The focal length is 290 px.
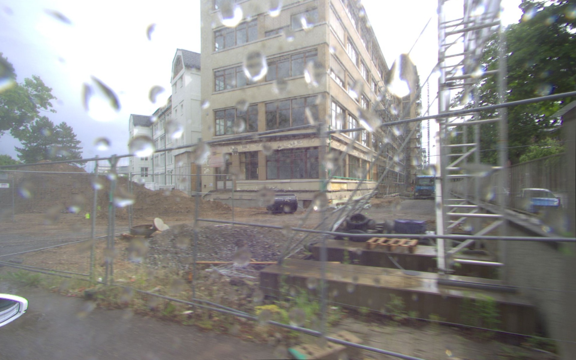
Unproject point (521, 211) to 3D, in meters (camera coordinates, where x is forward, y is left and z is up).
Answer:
(4.17, -3.30, -0.35)

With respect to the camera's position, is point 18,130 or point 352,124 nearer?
point 18,130

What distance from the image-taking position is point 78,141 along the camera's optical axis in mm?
72531

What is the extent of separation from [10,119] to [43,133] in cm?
6548

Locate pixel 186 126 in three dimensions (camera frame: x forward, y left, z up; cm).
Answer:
(3996, 1389, 773)

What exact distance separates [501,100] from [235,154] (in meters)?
26.0

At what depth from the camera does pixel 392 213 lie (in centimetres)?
1854

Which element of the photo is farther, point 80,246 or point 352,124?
point 352,124

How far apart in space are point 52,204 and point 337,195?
20519mm

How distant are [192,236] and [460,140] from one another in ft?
71.6

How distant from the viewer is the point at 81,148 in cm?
7244

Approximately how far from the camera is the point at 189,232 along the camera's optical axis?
24.6ft

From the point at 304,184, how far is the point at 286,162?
22.0 feet

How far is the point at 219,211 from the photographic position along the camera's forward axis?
1921cm

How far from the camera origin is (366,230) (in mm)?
6293

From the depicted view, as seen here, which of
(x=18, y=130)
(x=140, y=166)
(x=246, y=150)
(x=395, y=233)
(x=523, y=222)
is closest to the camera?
(x=523, y=222)

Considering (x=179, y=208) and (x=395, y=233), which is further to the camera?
(x=179, y=208)

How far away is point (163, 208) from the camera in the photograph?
55.4 ft

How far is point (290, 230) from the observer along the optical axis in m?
10.5

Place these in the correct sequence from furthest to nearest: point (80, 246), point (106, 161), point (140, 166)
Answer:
1. point (140, 166)
2. point (80, 246)
3. point (106, 161)

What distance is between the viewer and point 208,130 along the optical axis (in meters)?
29.3

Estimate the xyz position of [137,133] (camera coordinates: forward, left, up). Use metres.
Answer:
(76.76, 39.22, 13.13)

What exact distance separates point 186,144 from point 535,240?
40.8m
